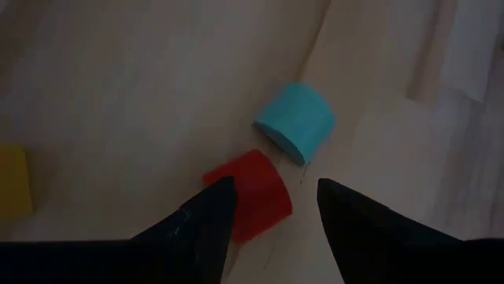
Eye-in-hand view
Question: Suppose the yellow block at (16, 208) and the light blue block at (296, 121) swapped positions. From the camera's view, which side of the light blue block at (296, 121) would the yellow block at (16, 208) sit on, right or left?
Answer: Right.

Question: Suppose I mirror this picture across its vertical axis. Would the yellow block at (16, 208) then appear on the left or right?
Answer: Right.

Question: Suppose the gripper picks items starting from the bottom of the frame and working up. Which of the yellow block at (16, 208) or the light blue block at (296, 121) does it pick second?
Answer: The light blue block.

